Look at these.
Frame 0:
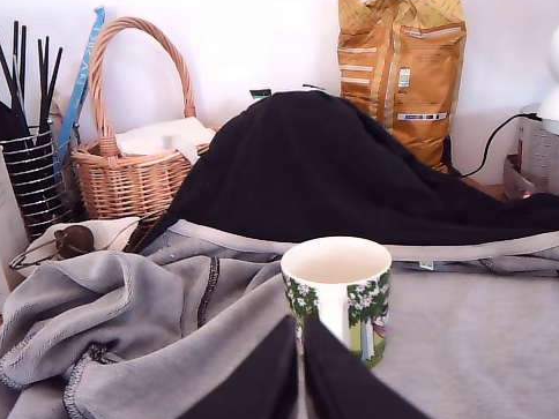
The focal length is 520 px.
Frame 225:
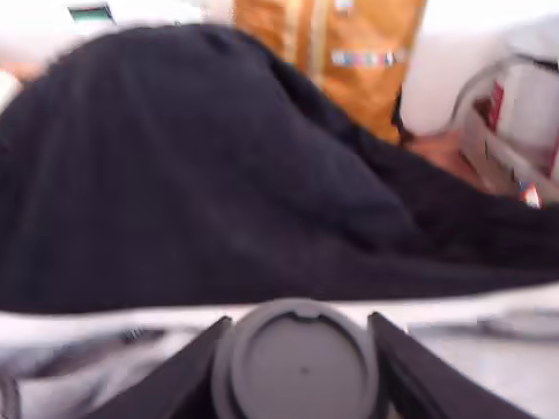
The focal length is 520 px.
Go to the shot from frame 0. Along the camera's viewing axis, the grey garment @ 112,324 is 388 mm out.
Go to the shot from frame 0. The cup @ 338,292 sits 348 mm from the camera.
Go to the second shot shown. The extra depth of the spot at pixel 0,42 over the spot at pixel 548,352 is 153 mm.
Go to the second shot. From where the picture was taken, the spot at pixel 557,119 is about 368 mm away.
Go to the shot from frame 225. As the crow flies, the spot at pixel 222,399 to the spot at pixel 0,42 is 460 mm.
